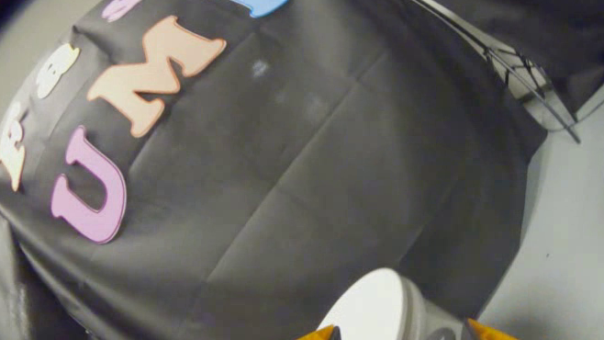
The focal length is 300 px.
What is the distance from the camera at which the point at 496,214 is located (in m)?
0.676

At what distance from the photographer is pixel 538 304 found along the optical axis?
39.5 centimetres

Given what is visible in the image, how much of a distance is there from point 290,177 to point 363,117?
24.3 cm

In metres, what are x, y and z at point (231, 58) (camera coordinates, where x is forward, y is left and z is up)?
(0.763, 0.212, 0.347)

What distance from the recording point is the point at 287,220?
0.699 meters

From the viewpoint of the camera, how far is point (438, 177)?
696 mm

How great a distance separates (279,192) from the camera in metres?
0.709

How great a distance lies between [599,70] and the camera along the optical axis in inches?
21.81

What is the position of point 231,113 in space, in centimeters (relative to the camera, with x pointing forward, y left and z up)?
(74.1, 18.3, 16.3)

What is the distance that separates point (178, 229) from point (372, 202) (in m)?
0.493

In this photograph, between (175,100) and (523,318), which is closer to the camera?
(523,318)

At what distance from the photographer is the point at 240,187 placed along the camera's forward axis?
28.18 inches

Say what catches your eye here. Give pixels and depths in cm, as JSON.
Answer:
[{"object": "floor", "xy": [602, 276], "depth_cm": 27.8}, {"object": "cloth wall", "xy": [282, 175], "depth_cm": 71.4}]

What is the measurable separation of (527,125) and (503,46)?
31.7cm

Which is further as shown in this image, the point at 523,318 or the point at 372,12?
the point at 372,12

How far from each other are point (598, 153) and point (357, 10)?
0.800m

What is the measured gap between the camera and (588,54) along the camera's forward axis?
54.3 centimetres
